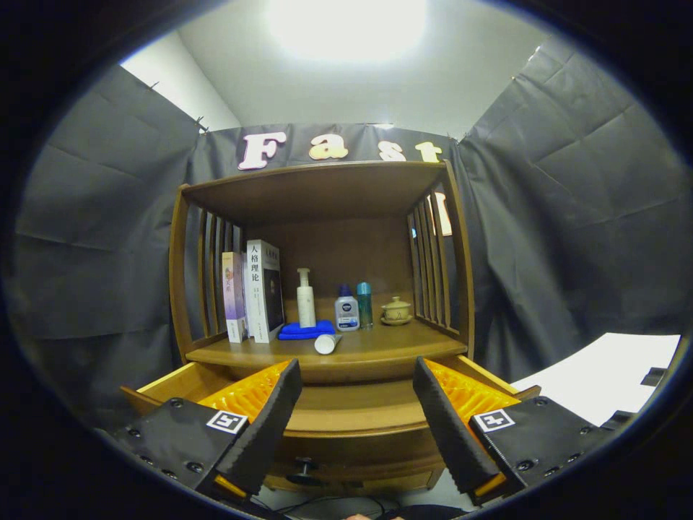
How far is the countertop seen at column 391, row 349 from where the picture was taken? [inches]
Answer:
Approx. 16 inches
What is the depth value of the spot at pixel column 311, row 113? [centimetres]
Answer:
Approx. 229 centimetres
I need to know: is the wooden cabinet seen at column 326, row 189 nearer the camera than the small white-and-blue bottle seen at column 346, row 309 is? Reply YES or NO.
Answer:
YES
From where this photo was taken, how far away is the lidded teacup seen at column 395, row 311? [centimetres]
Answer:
Approx. 60 centimetres
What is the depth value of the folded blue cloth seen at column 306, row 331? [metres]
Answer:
Approx. 0.53 metres
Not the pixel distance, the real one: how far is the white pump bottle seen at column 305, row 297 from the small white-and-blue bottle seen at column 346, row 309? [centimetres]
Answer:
Approx. 11 centimetres
